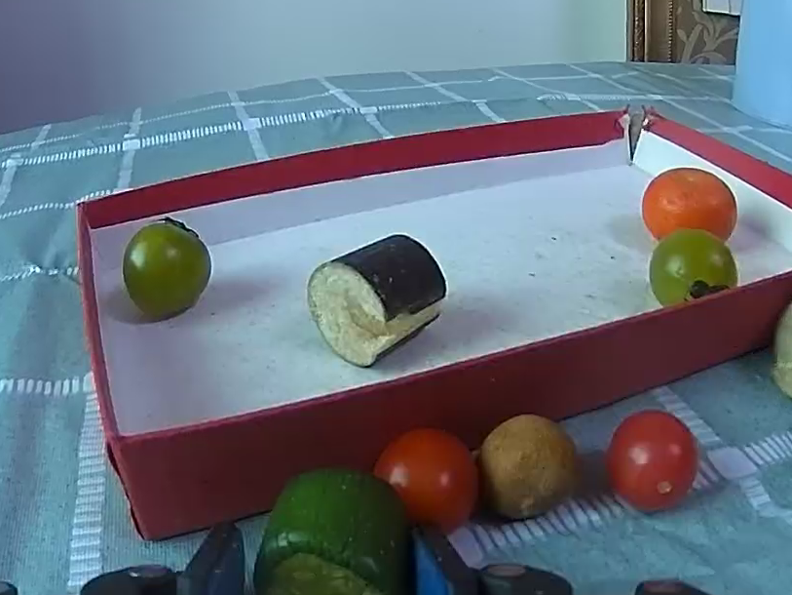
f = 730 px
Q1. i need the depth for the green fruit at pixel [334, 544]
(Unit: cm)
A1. 13.4

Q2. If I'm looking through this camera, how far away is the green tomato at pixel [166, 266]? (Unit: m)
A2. 0.269

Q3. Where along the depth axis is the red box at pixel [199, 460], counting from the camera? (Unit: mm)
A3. 170

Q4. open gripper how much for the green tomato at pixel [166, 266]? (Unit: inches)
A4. 1.4

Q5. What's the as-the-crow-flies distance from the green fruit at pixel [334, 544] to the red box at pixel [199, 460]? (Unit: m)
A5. 0.049

